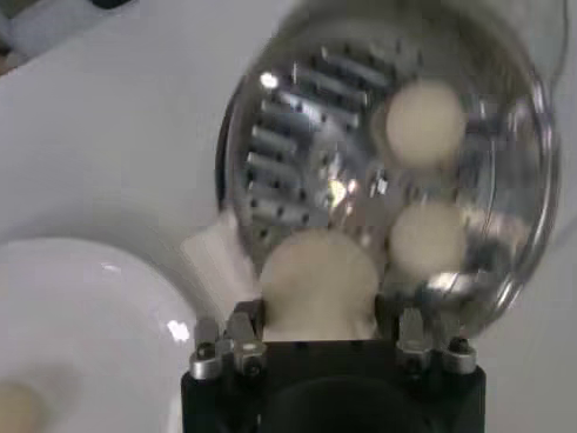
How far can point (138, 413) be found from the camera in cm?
46.8

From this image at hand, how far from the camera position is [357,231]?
36.5 centimetres

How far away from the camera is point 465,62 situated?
364 millimetres

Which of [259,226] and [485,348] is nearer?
[259,226]

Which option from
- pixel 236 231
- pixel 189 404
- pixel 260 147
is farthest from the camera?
pixel 260 147

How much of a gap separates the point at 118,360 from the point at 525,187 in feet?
1.58

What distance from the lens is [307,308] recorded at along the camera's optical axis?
229 millimetres

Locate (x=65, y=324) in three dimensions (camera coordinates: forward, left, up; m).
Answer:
(0.445, 0.250, -0.121)

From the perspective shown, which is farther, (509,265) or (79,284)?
(79,284)

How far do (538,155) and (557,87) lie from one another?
14.42 inches

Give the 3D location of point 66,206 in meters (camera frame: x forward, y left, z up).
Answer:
(0.444, 0.247, 0.011)

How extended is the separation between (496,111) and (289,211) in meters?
0.23

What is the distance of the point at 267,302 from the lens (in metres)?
0.24

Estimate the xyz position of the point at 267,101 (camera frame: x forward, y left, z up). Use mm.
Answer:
(341, 18, 100)

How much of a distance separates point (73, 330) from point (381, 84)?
42.5 cm

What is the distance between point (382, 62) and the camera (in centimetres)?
36.5

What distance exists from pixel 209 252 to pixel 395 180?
190 millimetres

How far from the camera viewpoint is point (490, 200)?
1.278 feet

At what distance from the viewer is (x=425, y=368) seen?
149 mm

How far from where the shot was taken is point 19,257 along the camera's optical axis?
0.41m

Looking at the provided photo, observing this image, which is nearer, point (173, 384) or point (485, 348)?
point (173, 384)

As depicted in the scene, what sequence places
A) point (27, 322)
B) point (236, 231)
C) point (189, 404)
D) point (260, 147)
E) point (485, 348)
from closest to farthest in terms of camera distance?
point (189, 404), point (236, 231), point (260, 147), point (27, 322), point (485, 348)

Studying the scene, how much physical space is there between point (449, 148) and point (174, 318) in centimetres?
35.3
